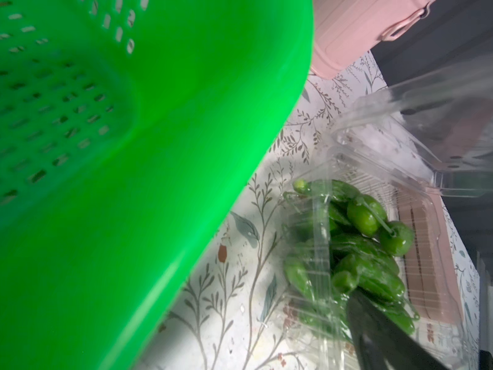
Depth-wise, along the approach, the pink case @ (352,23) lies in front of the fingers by 7.2 in.
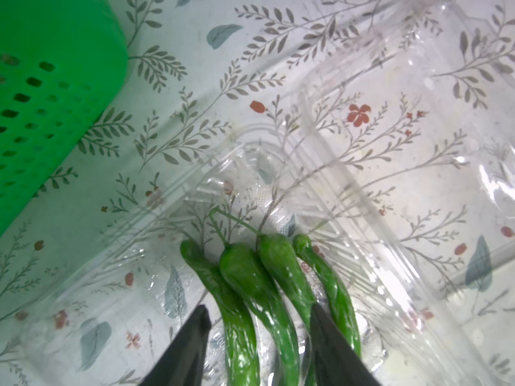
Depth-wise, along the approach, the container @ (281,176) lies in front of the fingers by 2.5 in.
